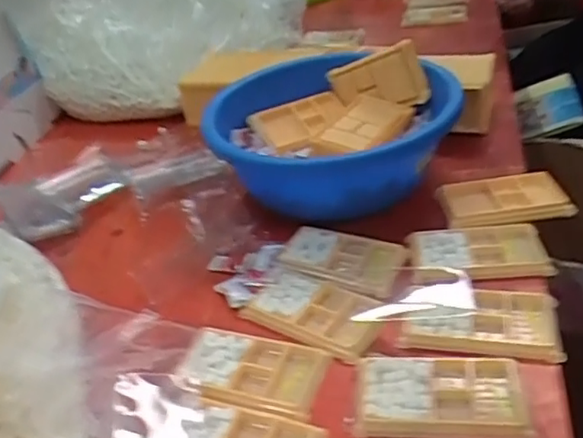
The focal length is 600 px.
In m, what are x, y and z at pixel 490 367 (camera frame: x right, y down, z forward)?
(0.175, 0.130, 0.536)

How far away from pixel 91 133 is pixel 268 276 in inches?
23.18

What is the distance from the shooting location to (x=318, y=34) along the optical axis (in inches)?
49.96

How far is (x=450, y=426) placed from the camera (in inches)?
19.15

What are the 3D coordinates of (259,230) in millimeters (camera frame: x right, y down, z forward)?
(-39, 14, 735)

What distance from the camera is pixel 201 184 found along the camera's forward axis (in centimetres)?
83.7

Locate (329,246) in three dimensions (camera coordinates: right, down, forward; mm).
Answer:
(43, 31, 691)

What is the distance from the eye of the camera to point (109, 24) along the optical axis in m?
1.10

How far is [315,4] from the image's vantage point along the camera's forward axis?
1.53 metres

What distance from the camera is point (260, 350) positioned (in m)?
0.58

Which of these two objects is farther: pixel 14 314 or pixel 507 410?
pixel 14 314

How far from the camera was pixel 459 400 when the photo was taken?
510 mm

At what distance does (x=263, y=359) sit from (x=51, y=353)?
0.636 ft

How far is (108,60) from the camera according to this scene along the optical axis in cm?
108.5

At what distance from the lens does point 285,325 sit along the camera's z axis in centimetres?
60.3

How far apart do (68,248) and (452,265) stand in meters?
0.47

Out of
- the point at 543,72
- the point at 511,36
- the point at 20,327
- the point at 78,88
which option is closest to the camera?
the point at 20,327

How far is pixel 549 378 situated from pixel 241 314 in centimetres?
29.8

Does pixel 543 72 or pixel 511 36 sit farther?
pixel 511 36

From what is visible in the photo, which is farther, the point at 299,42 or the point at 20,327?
the point at 299,42

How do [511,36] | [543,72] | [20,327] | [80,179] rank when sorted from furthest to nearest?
[511,36], [543,72], [80,179], [20,327]

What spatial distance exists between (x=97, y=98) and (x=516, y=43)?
127.6 cm

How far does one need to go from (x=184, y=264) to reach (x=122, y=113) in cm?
45.5
